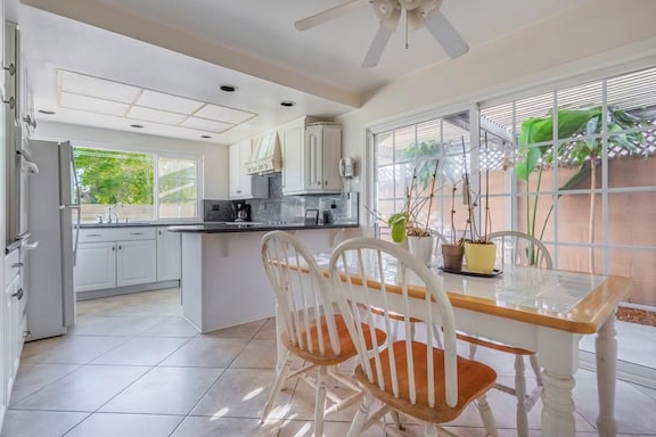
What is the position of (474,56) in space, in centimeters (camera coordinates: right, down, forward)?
(119, -132, 256)

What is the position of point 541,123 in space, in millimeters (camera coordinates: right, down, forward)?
(1559, -693, 2292)

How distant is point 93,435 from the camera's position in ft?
4.68

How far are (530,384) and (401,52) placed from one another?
2596 mm

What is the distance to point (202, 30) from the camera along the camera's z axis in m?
2.34

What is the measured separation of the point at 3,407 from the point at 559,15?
377cm

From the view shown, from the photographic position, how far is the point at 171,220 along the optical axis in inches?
194

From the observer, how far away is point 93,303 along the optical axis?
11.8ft

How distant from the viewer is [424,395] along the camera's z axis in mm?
953

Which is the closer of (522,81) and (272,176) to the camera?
(522,81)

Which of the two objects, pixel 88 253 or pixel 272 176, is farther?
pixel 272 176

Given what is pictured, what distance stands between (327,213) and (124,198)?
3.00 metres

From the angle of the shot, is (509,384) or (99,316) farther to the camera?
(99,316)

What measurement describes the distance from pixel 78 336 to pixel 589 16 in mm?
4309

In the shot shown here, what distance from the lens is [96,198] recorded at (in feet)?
14.5

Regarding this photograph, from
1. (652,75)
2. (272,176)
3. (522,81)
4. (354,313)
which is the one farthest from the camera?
(272,176)

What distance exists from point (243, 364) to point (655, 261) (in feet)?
8.54

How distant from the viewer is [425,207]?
3.03 meters

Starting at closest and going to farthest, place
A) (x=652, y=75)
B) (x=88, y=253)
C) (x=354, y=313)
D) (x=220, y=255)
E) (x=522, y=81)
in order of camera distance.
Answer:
(x=354, y=313)
(x=652, y=75)
(x=522, y=81)
(x=220, y=255)
(x=88, y=253)

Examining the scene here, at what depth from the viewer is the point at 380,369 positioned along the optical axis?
3.28 ft

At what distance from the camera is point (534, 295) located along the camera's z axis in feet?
3.35

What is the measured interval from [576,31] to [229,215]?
499 centimetres

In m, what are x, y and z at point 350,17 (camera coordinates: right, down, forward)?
(0.15, -1.38, 2.17)
